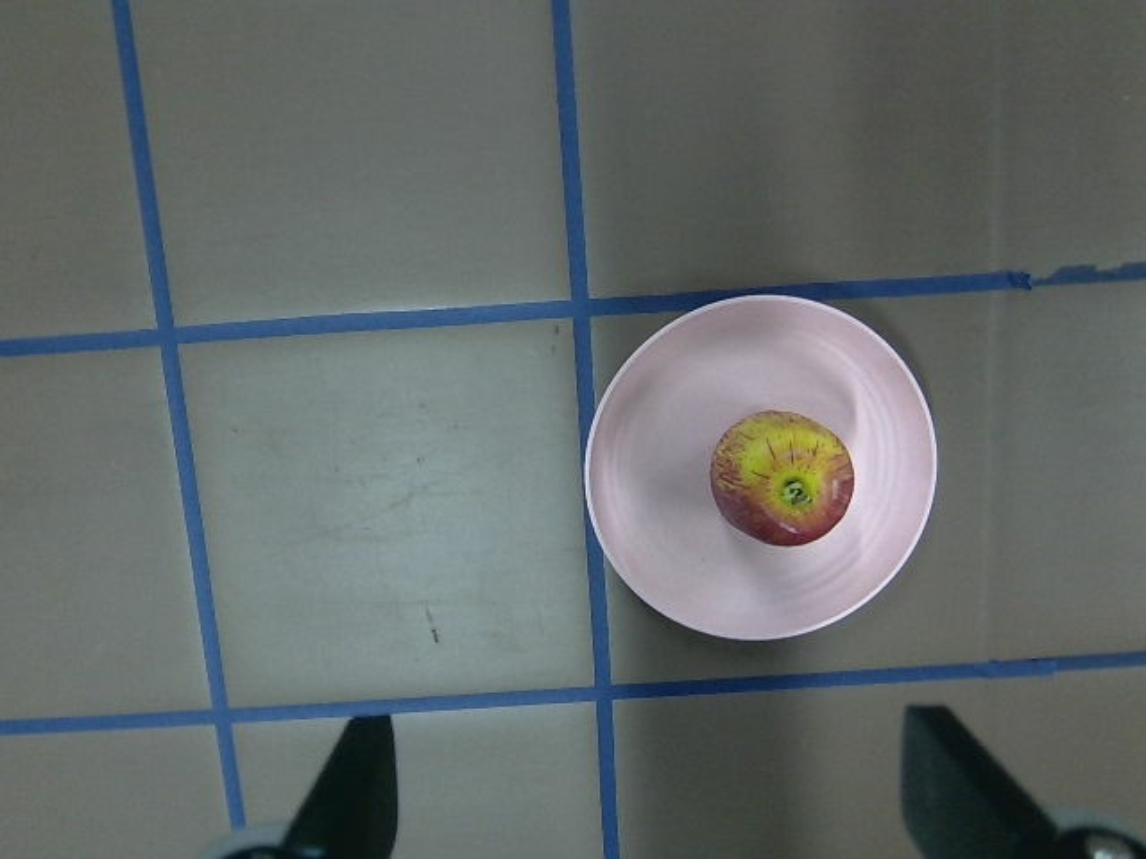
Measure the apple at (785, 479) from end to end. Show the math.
Real size ≈ 7.4 cm
Opposite edges: (716, 445), (846, 510)
Size in the image = √((846 − 716)² + (510 − 445)²) = 145 px
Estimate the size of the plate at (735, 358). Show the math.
Real size ≈ 19.9 cm
Opposite edges: (636, 592), (885, 343)
Size in the image = √((885 − 636)² + (592 − 343)²) = 352 px
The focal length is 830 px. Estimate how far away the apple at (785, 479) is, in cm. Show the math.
Distance from the camera = focal length × real size / size in the image = 830 × 7.4 / 145 = 42.4 cm
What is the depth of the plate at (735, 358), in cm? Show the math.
Distance from the camera = focal length × real size / size in the image = 830 × 19.9 / 352 = 46.9 cm
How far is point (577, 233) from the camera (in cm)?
47.3
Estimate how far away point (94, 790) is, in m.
0.532
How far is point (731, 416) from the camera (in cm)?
48.6
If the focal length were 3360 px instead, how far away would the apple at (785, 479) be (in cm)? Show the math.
Distance from the camera = focal length × real size / size in the image = 3360 × 7.4 / 145 = 171.5 cm
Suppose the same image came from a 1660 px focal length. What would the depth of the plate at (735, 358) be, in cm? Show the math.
Distance from the camera = focal length × real size / size in the image = 1660 × 19.9 / 352 = 93.8 cm
